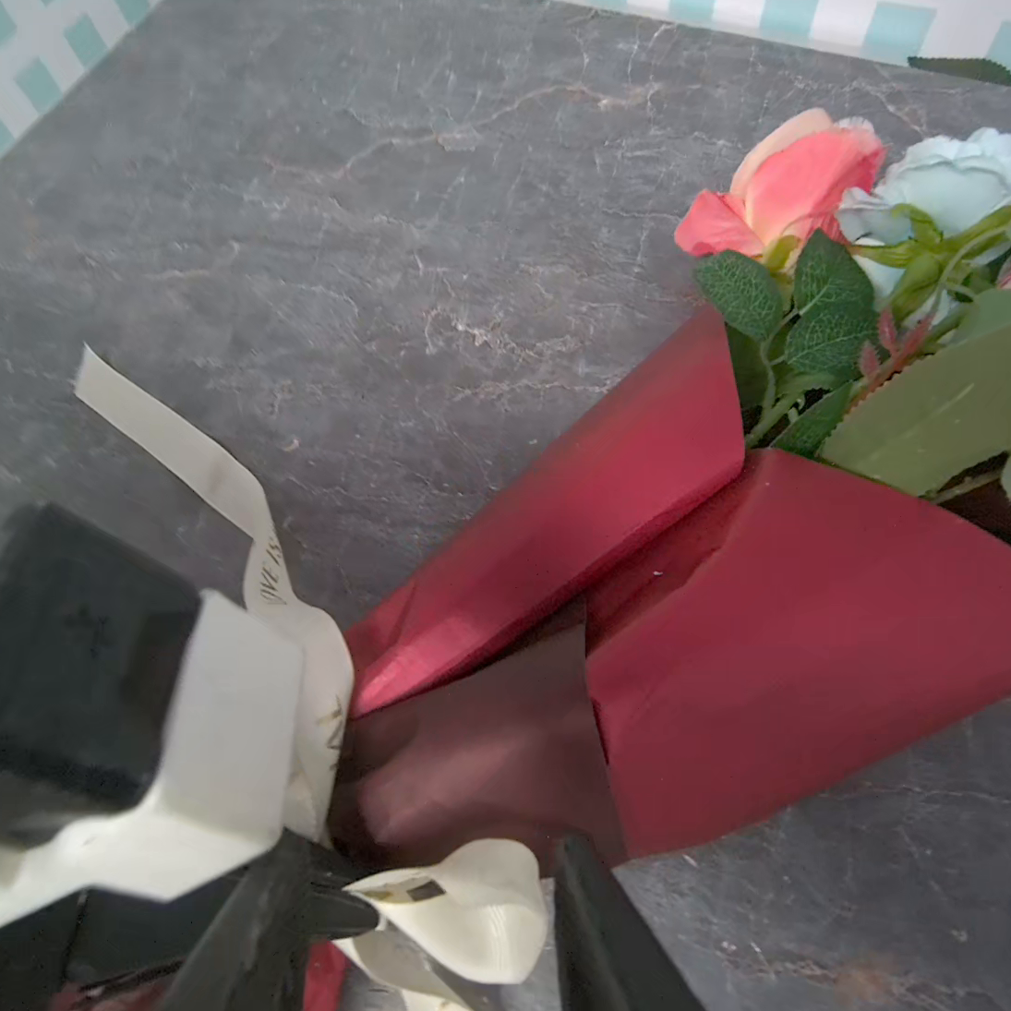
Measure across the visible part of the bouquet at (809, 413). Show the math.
Actual span ≈ 21.6 cm
Endpoints: (699, 195), (962, 717)
Span in the image = √((962 − 699)² + (717 − 195)²) = 585 px
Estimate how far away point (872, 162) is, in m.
0.246
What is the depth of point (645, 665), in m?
0.170
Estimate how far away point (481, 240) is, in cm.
34.2
